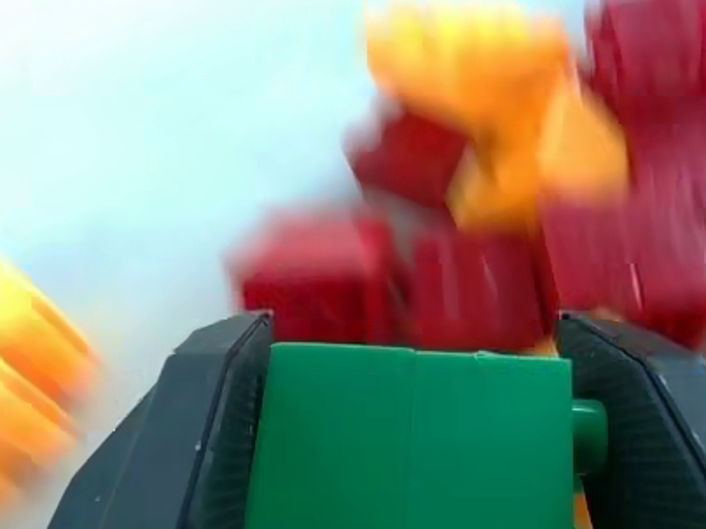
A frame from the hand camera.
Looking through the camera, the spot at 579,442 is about 8.0 cm away.
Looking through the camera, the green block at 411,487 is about 8.0 cm away.
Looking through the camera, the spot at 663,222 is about 14.3 cm away.
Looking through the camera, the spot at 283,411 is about 8.7 cm away.
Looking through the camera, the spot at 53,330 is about 16.9 cm away.
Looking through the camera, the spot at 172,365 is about 8.0 cm away.
